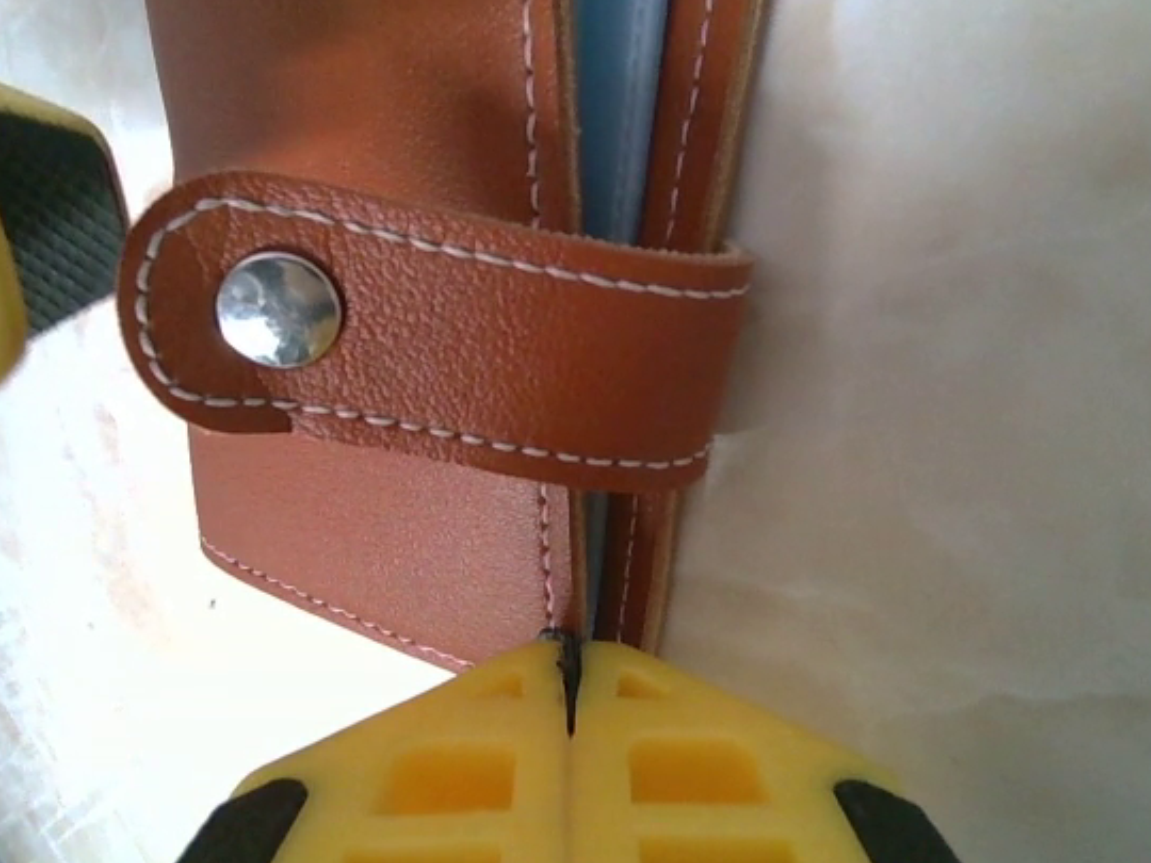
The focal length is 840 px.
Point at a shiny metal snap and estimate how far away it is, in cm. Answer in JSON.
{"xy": [276, 307], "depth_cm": 6.7}
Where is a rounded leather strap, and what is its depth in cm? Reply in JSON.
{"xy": [465, 352], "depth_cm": 6.8}
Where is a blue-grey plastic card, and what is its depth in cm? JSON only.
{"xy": [623, 43], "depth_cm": 7.5}
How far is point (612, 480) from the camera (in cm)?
7.1
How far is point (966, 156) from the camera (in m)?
0.066
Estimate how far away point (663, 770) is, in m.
0.072
